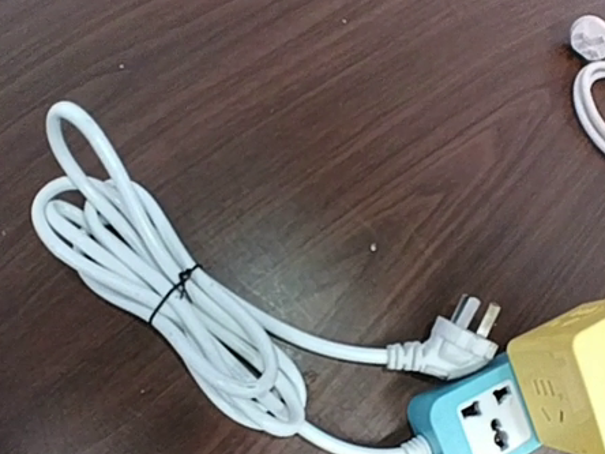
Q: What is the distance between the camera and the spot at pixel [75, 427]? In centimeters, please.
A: 19.8 centimeters
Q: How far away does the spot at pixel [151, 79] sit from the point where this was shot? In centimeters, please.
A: 26.5 centimeters
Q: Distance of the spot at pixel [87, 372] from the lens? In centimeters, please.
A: 20.8 centimeters
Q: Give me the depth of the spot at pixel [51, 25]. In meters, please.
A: 0.273 meters
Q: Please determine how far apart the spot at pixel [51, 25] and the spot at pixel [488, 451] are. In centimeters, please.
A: 37.5 centimeters
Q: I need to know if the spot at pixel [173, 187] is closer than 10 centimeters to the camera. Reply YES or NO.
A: NO
